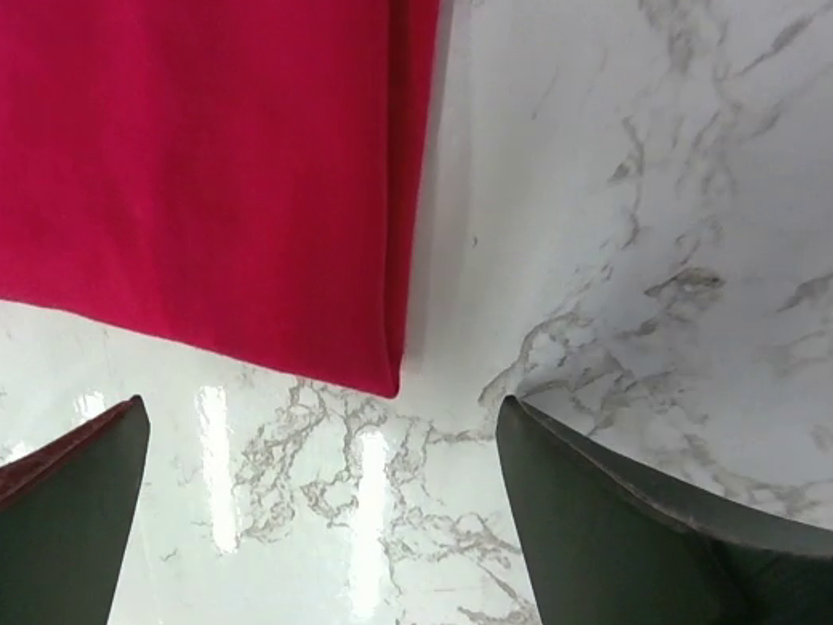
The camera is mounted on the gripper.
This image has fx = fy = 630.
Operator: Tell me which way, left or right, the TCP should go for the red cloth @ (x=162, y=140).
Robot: left
